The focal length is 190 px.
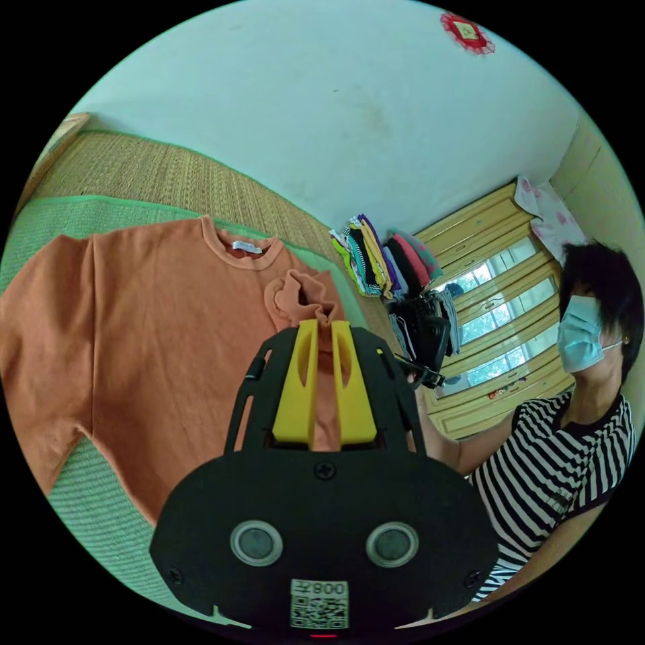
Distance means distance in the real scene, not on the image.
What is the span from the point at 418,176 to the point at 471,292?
35.90 inches

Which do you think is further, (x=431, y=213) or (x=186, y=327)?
(x=431, y=213)

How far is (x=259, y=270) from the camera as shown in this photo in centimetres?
35.7

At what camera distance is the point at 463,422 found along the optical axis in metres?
1.248

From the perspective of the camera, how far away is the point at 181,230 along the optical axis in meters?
0.225

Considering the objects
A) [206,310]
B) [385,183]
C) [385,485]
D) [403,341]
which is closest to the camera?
[385,485]

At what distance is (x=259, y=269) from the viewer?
0.357m

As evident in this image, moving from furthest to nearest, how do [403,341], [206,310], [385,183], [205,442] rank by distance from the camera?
1. [403,341]
2. [385,183]
3. [206,310]
4. [205,442]

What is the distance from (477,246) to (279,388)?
1681 millimetres

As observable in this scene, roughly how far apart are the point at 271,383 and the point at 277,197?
70.9 cm

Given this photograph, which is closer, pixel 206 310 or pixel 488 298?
pixel 206 310

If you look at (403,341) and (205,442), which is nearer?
(205,442)

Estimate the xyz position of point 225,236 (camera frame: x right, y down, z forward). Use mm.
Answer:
(-187, -174, 307)

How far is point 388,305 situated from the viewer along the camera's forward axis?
1106 millimetres

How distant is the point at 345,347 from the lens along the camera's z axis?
0.102 meters

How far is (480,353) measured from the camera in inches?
45.79

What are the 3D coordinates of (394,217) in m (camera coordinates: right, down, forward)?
(0.450, -0.706, 1.044)

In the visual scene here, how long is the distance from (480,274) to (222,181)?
63.62 inches

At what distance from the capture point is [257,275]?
0.347 m

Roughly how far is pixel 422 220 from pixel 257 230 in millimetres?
1320

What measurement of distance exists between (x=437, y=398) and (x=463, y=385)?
25.1cm

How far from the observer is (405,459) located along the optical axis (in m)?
0.048

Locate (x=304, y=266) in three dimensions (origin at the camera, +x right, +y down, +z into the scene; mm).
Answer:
(-54, -165, 491)
